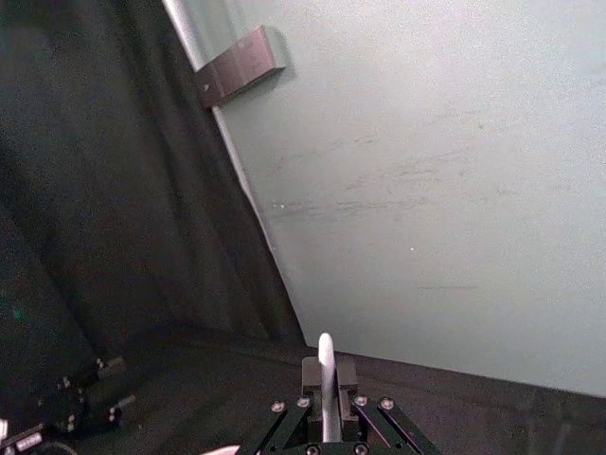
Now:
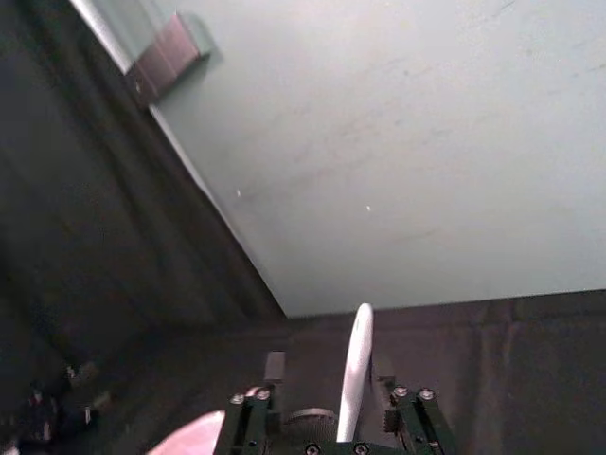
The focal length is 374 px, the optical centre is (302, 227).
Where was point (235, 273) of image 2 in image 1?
[262, 283]
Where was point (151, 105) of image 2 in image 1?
[215, 107]
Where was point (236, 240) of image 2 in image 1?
[269, 251]
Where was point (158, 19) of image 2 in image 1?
[241, 27]
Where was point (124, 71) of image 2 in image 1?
[196, 70]
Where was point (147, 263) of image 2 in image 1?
[180, 257]
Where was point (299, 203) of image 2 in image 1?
[341, 229]
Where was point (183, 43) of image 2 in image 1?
[260, 53]
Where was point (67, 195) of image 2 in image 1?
[120, 179]
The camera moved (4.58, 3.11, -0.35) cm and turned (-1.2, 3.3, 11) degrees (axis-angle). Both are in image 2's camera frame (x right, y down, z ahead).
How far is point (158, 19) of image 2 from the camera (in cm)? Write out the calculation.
Same point in image 1: (241, 27)
Lens distortion: small
Corrected for the turn = (241, 27) rotated by (1.2, -3.3, -11) degrees = (179, 32)
Shift in x = 179 - 158 = 21 px
Pixels from centre = 179 - 302 = -123 px
Depth = (focal length * move right - pixels from centre * move ahead) / shift = (374 * 4.58 - (-123) * (-0.35)) / 21 = (1712.92 - 43.05) / 21 = 1669.87 / 21 = 79.5 cm
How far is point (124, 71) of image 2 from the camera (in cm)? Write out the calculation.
Same point in image 1: (196, 70)
Lens distortion: small
Corrected for the turn = (196, 70) rotated by (1.2, -3.3, -11) degrees = (142, 83)
Shift in x = 142 - 124 = 18 px
Pixels from centre = 142 - 302 = -160 px
Depth = (focal length * move right - pixels from centre * move ahead) / shift = (374 * 4.58 - (-160) * (-0.35)) / 18 = (1712.92 - 56) / 18 = 1656.92 / 18 = 92.1 cm
